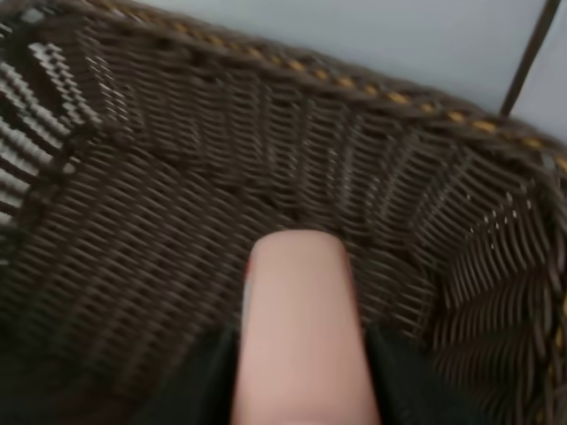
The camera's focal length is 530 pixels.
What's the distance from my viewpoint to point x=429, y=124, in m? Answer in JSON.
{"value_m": 0.231}
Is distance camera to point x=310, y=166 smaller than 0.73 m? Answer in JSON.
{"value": true}
